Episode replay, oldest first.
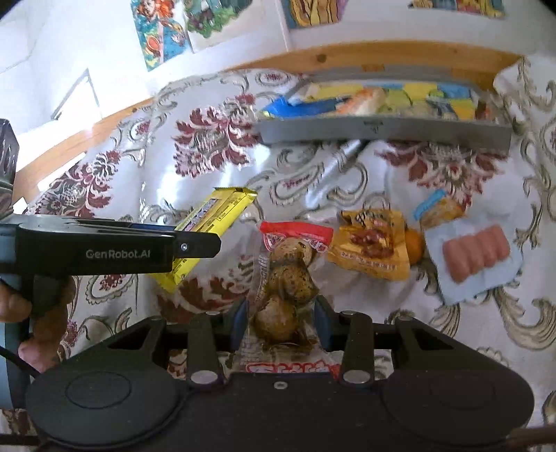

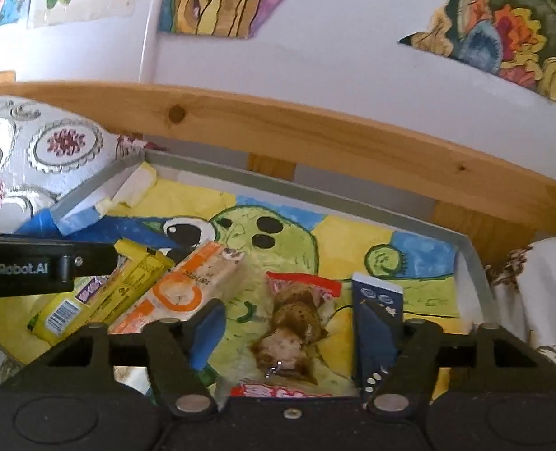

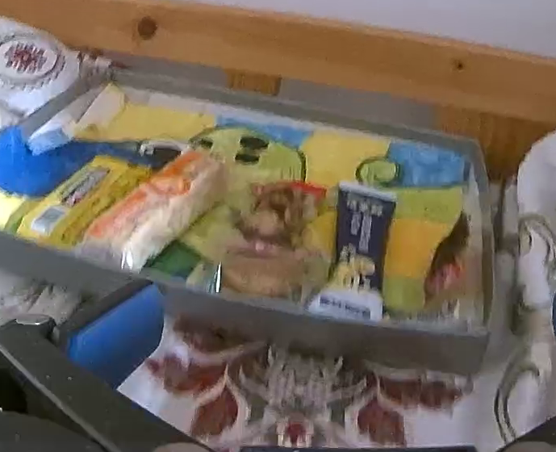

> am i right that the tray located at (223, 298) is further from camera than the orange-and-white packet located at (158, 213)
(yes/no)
No
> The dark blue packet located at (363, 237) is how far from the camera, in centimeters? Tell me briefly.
About 39.9 cm from the camera.
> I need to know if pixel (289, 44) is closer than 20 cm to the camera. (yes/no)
No
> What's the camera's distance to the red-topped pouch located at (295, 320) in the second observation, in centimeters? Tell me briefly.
Depth: 19.5 cm.
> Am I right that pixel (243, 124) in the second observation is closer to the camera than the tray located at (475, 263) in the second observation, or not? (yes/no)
No
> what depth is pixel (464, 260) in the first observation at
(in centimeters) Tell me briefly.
16.6 cm from the camera.
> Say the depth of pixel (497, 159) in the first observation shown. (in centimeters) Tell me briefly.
Maybe 20.8 cm.
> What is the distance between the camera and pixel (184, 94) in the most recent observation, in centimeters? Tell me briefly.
54.0 cm or so.
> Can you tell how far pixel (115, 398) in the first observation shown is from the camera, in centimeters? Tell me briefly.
Approximately 4.1 cm.
